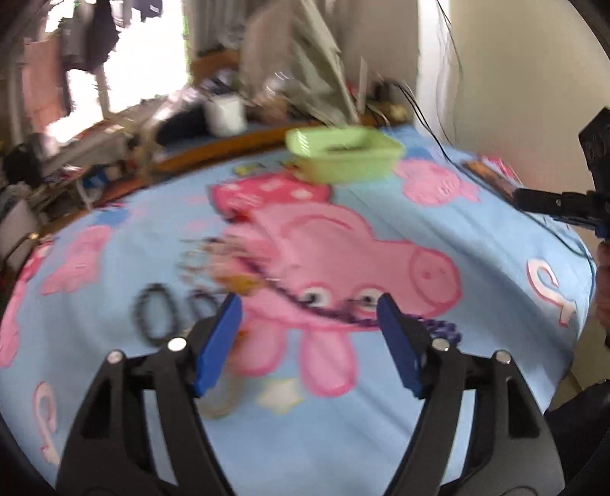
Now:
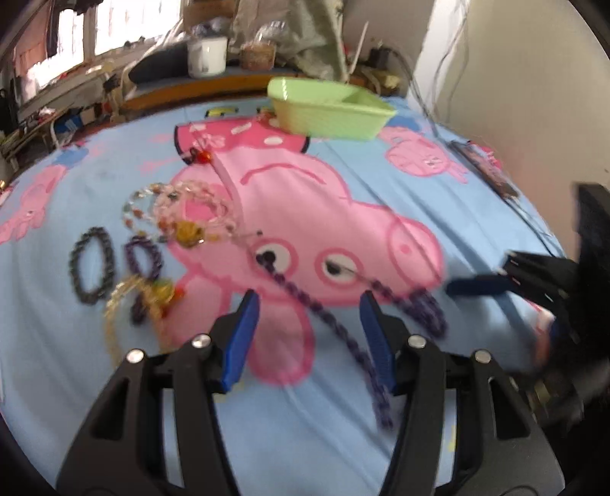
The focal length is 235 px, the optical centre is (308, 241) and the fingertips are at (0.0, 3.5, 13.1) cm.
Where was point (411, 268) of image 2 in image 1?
[434, 292]
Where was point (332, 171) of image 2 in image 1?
[356, 215]
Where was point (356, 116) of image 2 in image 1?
[371, 161]
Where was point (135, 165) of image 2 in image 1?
[179, 225]
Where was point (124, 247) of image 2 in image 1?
[187, 299]
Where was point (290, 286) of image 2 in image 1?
[332, 319]
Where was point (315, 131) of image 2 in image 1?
[337, 180]
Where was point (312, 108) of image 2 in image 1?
[333, 162]
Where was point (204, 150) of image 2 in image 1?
[241, 209]
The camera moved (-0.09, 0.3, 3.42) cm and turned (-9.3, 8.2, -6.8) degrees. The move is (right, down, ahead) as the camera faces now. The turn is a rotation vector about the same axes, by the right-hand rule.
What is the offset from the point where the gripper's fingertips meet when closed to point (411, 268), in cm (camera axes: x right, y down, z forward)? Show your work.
Match in image 1: (434, 292)
Lens distortion: too large to triangulate
Depth ~ 16.8 cm
Right of the camera ~ 7.9 cm
Down from the camera ~ 2.1 cm
Offset = (right, down, depth) - fingertips = (7.9, 2.1, 16.8) - (0.0, 3.5, 13.1) = (7.9, -1.4, 3.7) cm
Between the fingers? no
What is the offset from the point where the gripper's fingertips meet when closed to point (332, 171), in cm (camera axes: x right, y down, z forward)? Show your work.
Match in image 1: (356, 215)
Lens distortion: small
With the camera's turn undone = (356, 215) rotated by (9.3, -8.2, 6.8) degrees = (328, 180)
Shift in y = 180 - 171 = 9 px, too small to triangulate
Depth ~ 23.4 cm
Right of the camera ~ 2.4 cm
Down from the camera ~ -7.2 cm
Offset = (right, down, depth) - fingertips = (2.4, -7.2, 23.4) - (0.0, 3.5, 13.1) = (2.4, -10.7, 10.3) cm
Between the fingers? no
